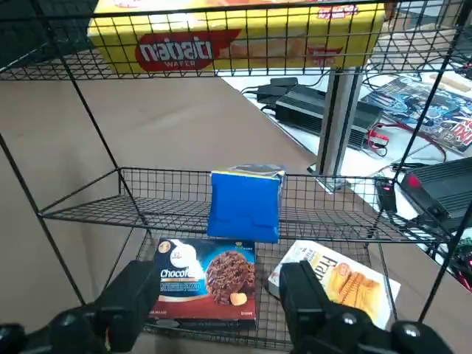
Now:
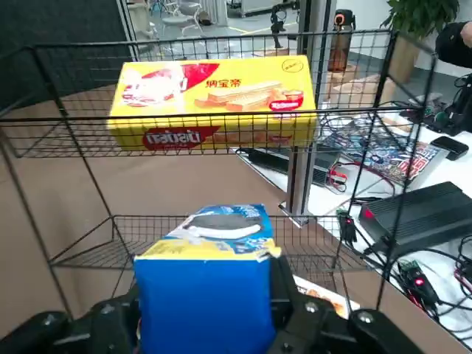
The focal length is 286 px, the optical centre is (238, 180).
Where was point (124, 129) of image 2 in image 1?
[109, 36]
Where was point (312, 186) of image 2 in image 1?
[347, 150]
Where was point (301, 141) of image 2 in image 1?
[355, 55]
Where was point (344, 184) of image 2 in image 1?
[385, 148]
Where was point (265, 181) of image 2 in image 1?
[294, 143]
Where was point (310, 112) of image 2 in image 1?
[376, 3]
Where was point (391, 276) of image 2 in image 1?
[437, 254]
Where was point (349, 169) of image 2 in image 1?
[392, 132]
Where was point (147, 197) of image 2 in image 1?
[164, 154]
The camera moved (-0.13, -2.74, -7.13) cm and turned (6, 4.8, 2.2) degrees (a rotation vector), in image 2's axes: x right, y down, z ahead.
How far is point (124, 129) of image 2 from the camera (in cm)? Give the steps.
Match in image 1: (109, 36)
Lens distortion: small
Corrected for the turn = (109, 36) rotated by (-6, -4.8, -2.2) degrees = (81, 72)
Shift in y = 72 - 129 = -57 px
Pixels from centre = 72 - 180 = -108 px
Depth = (focal length * move down - pixels from centre * move ahead) / shift = (286 * (-2.74) - (-108) * (-7.13)) / (-57) = (-783.64 - 770.04) / (-57) = -1553.68 / (-57) = 27.3 cm
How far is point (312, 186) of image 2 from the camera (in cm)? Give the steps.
Match in image 1: (347, 150)
Lens distortion: small
Corrected for the turn = (347, 150) rotated by (-6, -4.8, -2.2) degrees = (319, 177)
Shift in y = 177 - 186 = -9 px, too small to triangulate
Estimated depth: about 77.5 cm
